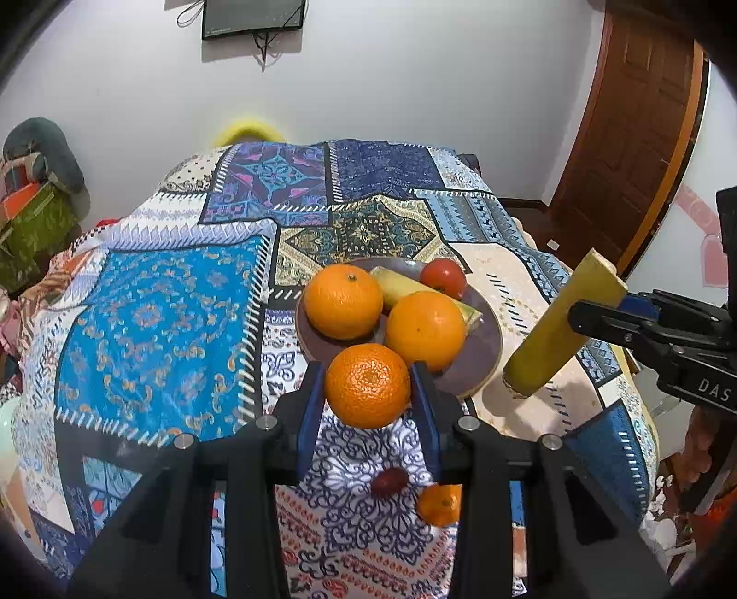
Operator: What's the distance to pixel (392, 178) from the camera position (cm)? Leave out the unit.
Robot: 46.2
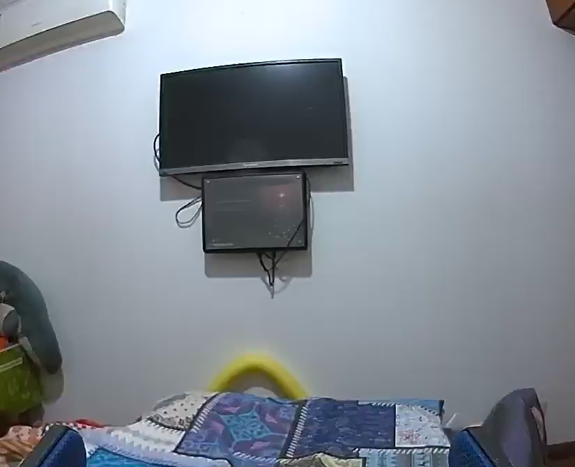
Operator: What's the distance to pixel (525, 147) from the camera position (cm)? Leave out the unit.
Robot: 159.3
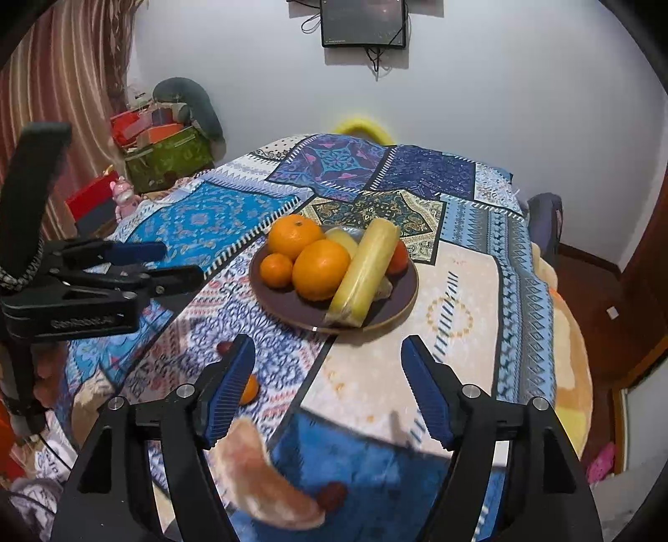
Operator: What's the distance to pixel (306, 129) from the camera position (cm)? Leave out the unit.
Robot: 126.0
